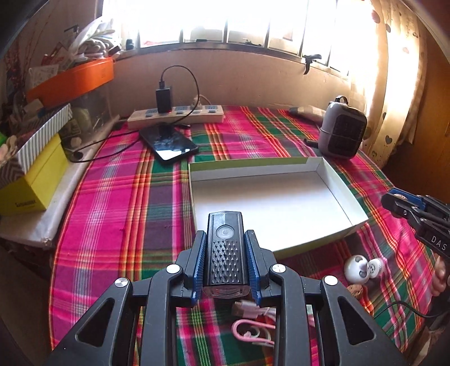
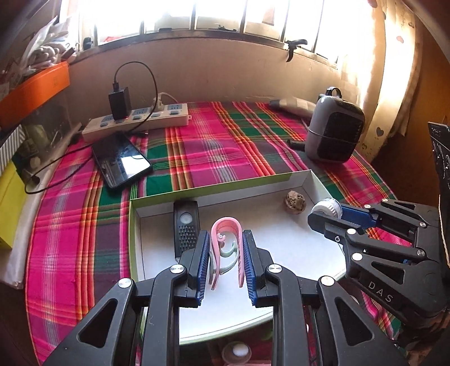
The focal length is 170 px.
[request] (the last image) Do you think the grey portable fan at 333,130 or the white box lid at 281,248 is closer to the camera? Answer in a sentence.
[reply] Comparing how far the grey portable fan at 333,130 and the white box lid at 281,248 are from the camera, the nearer is the white box lid.
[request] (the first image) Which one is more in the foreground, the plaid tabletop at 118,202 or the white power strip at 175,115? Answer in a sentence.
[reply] Comparing the plaid tabletop at 118,202 and the white power strip at 175,115, the smaller distance from the camera belongs to the plaid tabletop.
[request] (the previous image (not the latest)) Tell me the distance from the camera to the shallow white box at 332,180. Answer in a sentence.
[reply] The estimated depth of the shallow white box at 332,180 from the camera is 0.263 m.
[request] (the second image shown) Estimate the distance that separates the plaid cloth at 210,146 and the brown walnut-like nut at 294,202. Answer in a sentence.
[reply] The Euclidean distance from the plaid cloth at 210,146 to the brown walnut-like nut at 294,202 measures 0.169 m.
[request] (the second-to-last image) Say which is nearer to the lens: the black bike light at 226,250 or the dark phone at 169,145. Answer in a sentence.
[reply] When the black bike light at 226,250 and the dark phone at 169,145 are compared by distance to the camera, the closer is the black bike light.
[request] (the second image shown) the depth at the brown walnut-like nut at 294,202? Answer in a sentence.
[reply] The brown walnut-like nut at 294,202 sits 0.199 m from the camera.
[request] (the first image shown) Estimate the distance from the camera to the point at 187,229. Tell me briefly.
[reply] The camera depth at the point at 187,229 is 0.206 m.
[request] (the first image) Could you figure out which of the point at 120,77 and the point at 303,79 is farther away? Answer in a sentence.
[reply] Of the point at 120,77 and the point at 303,79, the more distant from the viewpoint is the point at 303,79.
